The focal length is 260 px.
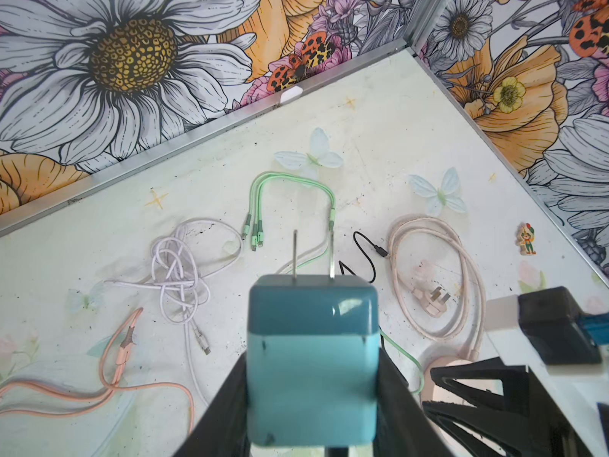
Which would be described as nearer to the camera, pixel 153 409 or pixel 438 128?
pixel 153 409

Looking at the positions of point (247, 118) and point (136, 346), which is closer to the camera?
point (136, 346)

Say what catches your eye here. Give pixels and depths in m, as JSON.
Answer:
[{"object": "plug", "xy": [311, 316], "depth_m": 0.076}]

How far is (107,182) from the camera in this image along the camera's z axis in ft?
1.299

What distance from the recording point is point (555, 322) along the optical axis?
0.139 m

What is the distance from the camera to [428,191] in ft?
1.497

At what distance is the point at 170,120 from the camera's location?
0.411 meters

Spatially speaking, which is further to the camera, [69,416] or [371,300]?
[69,416]

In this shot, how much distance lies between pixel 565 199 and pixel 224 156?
2.195 feet

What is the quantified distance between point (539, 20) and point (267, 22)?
0.455m

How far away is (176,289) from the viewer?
0.345m

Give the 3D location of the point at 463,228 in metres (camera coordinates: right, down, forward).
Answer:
(0.280, -0.001, 0.444)

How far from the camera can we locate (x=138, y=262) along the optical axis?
0.364m

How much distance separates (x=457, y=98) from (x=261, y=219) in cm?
54.4

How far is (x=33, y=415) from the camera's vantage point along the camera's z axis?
12.03 inches

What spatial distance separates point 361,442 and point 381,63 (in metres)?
0.614

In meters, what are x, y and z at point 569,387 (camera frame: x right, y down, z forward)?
(0.162, 0.090, 0.155)

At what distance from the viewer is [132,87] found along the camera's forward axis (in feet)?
1.093
